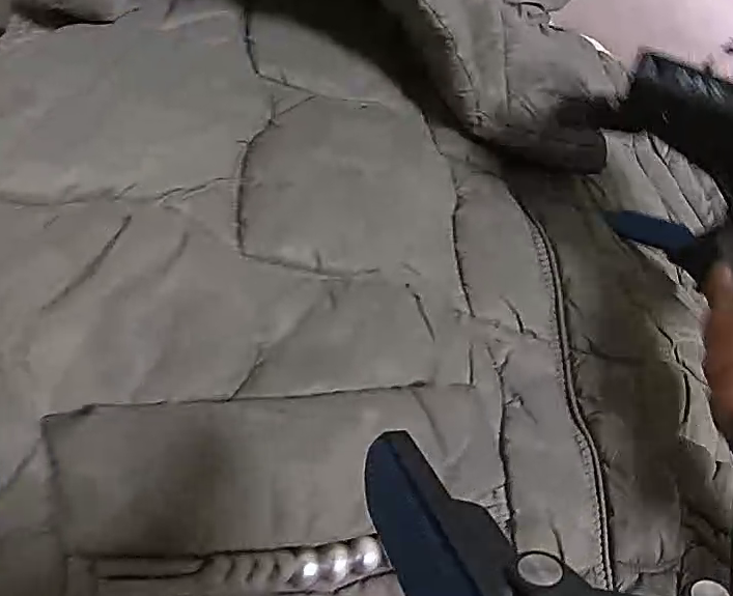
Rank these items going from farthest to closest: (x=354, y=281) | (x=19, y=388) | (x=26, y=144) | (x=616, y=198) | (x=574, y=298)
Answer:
(x=616, y=198) → (x=574, y=298) → (x=354, y=281) → (x=26, y=144) → (x=19, y=388)

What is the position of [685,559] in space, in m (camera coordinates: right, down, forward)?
(0.151, 0.113, 0.244)

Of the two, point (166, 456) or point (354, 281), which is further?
point (354, 281)

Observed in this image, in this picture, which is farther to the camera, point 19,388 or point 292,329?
point 292,329

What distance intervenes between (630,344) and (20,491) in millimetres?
275

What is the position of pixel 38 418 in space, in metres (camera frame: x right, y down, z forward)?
(-0.080, 0.031, 0.141)

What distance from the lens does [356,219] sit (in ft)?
0.78

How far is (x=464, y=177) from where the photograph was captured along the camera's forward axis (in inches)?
11.82

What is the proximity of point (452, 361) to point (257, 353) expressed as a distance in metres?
0.07

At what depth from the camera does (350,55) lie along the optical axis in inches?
11.78

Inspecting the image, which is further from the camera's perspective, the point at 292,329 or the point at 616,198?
the point at 616,198

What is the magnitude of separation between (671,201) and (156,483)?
1.378 ft

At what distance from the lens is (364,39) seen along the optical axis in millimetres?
315

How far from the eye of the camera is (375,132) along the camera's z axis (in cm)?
27.4

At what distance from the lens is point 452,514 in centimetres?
9.5

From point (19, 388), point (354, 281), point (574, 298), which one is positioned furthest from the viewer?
point (574, 298)

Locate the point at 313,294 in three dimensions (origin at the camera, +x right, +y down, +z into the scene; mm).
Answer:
(-17, -1, 207)

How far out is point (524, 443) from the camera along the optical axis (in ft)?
0.73

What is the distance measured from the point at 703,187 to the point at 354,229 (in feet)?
1.20

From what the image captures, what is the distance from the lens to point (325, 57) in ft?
0.94

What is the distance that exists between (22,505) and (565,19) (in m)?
0.65

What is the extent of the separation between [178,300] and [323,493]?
0.07m

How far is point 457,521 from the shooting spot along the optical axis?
0.09 metres
